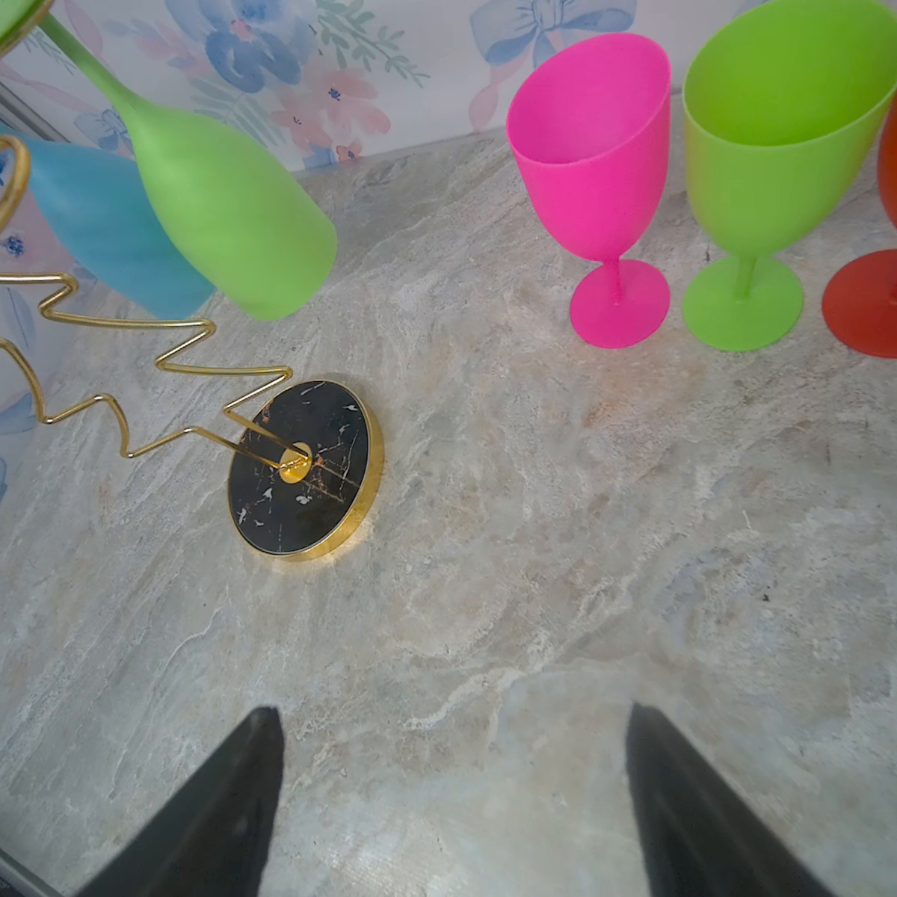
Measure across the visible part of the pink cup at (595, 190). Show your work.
Real span ≈ 7.4 cm
Endpoints: (528, 190), (663, 191)
Span in pixels = √((663 − 528)² + (191 − 190)²) = 135 px
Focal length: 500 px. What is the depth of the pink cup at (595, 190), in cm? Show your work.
Depth = focal length × real span / span in pixels = 500 × 7.4 / 135 = 27.4 cm
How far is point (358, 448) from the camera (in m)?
0.423
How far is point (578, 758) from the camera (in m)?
0.307
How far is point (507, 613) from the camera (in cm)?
35.1
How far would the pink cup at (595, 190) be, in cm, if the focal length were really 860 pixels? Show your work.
Depth = focal length × real span / span in pixels = 860 × 7.4 / 135 = 47.1 cm
